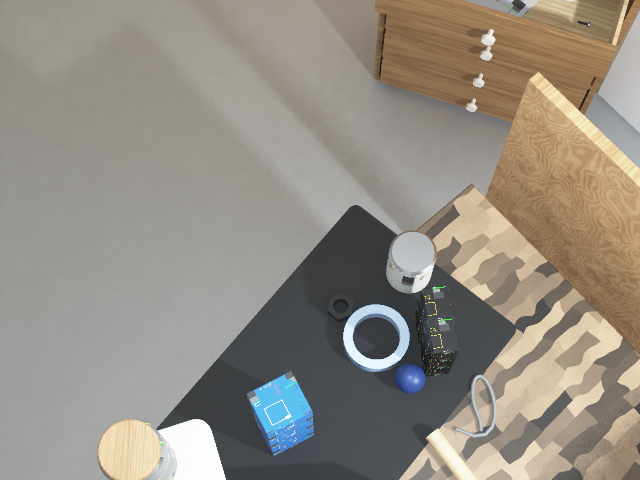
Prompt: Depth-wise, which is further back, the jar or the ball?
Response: The ball

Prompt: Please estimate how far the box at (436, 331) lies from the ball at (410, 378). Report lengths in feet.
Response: 0.4 feet

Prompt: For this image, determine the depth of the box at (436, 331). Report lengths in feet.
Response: 5.5 feet

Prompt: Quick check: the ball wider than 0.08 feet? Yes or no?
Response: Yes

